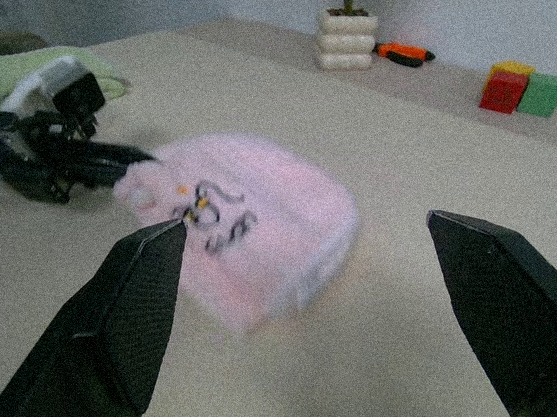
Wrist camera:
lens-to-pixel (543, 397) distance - 0.064 m
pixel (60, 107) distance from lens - 0.243 m
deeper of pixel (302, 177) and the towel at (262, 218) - Pixel (302, 177)
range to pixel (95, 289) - 0.063 m
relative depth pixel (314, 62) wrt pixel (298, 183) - 0.327 m
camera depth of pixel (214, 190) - 0.232 m
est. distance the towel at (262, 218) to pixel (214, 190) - 0.038 m
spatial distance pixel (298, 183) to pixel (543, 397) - 0.206 m
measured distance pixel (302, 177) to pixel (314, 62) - 0.396 m
